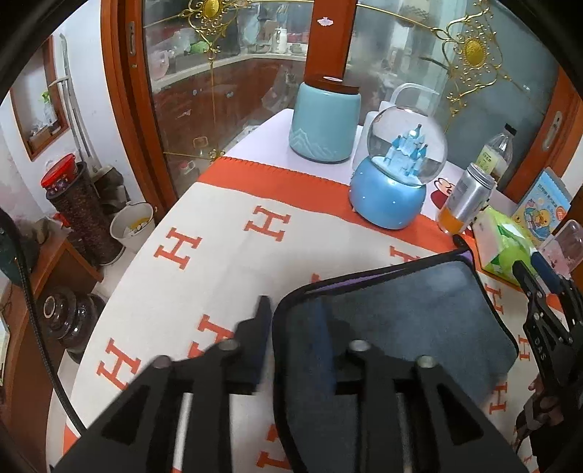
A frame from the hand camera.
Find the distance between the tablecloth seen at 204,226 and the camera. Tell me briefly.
Around 25.3 cm.

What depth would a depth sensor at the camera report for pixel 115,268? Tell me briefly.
Depth: 102.9 cm.

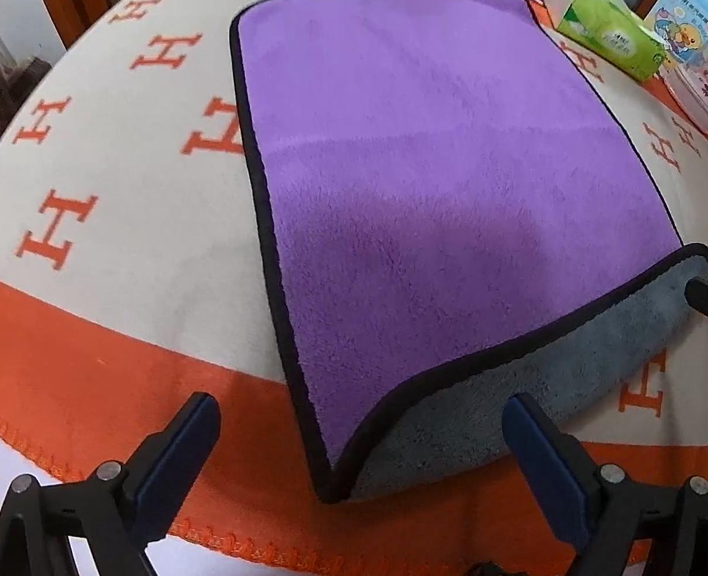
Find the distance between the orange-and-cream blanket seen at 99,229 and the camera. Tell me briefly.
Around 14.8 cm.

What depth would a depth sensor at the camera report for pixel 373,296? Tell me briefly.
Depth: 14.9 cm.

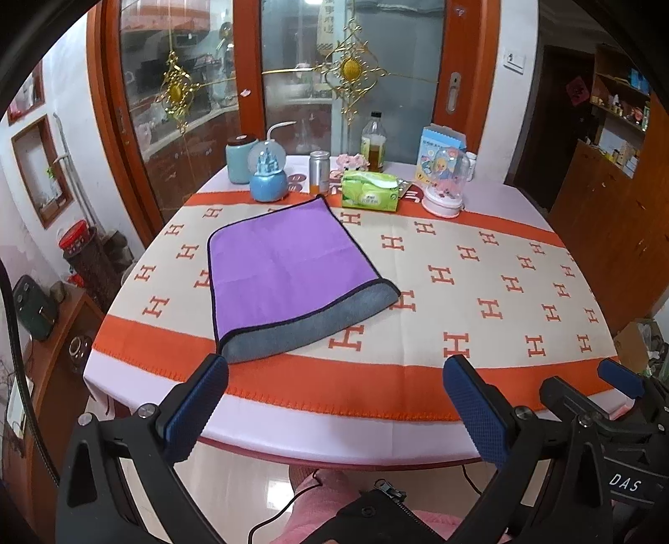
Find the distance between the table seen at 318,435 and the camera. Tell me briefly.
Around 27.9 cm.

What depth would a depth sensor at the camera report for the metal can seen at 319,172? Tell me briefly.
Depth: 59.7 cm.

